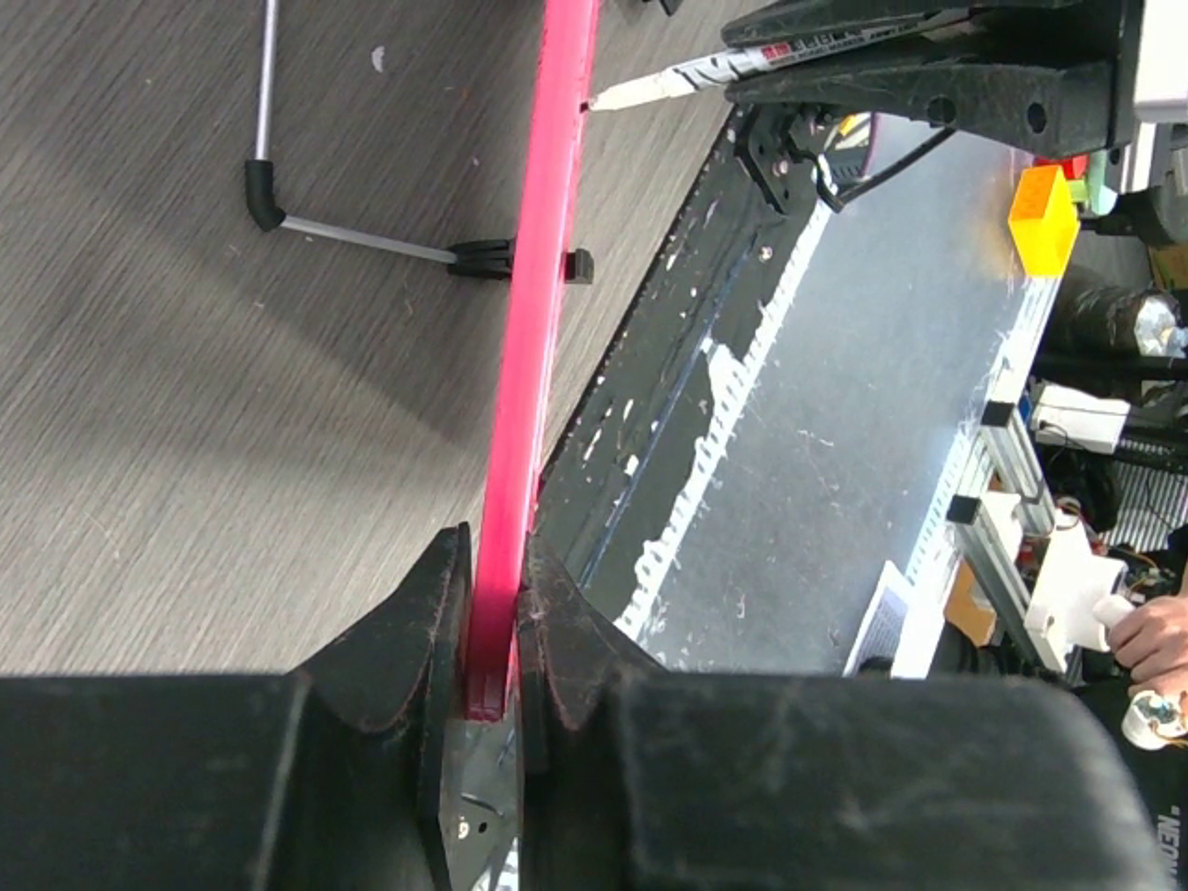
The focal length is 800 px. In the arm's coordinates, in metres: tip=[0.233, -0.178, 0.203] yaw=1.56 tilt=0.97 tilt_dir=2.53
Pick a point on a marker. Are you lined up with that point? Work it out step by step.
Marker: at (710, 73)
Where the gripper would land, going straight down: (164, 449)
Gap right in the image ≈ 0.144 m
Gap up in the image ≈ 0.130 m
Image right, in the arm's axes = (cos(yaw), sin(yaw)) = (cos(1.56), sin(1.56)) = (0.011, 1.000)
Image up, in the arm's axes = (-sin(yaw), cos(yaw)) = (-1.000, 0.011)
Move = gap right × image right + gap up × image up = 0.144 × (0.011, 1.000) + 0.130 × (-1.000, 0.011) = (-0.128, 0.145) m
New position = tip + move = (0.233, -0.178) + (-0.128, 0.145) = (0.105, -0.033) m
Length of the move = √((-0.128)² + 0.145²) = 0.193 m
Lined up (within 0.02 m)? 0.193 ≥ 0.02, so no
